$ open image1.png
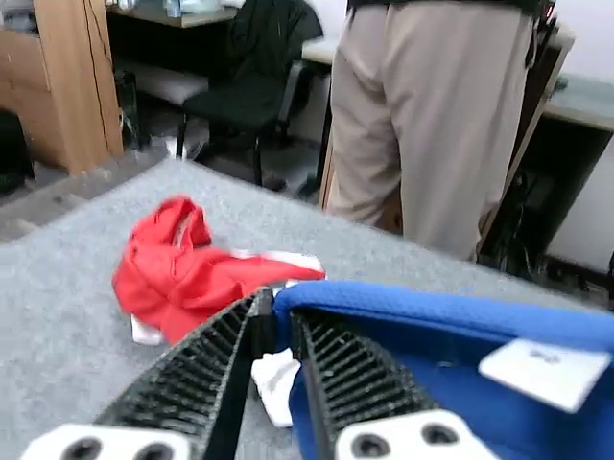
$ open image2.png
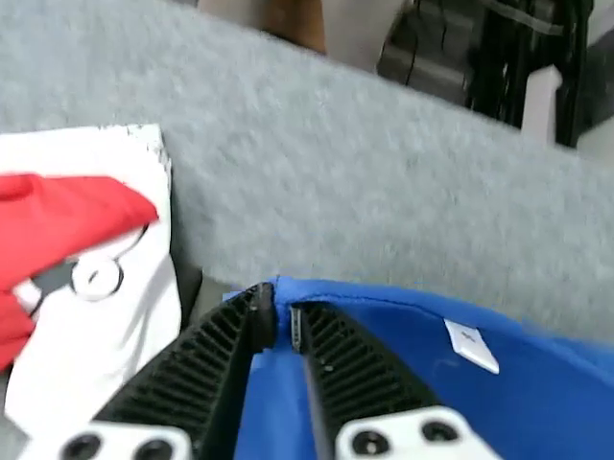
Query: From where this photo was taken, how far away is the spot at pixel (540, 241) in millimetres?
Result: 352 millimetres
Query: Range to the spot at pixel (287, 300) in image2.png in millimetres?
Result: 124 millimetres
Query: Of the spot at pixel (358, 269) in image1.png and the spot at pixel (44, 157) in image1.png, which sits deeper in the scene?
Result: The spot at pixel (44, 157) in image1.png
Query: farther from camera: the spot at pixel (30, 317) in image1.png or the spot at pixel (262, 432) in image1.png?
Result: The spot at pixel (30, 317) in image1.png
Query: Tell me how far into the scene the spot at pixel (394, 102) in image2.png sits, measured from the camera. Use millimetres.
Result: 374 millimetres
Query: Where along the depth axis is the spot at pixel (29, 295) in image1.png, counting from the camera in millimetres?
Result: 501 millimetres
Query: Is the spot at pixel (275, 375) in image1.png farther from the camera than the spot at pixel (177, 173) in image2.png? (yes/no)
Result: Yes
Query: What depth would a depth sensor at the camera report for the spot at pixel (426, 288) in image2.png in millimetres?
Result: 328 millimetres
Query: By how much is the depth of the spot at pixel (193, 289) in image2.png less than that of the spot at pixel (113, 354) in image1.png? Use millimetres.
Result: 136 millimetres
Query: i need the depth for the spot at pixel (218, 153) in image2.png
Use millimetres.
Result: 345 millimetres
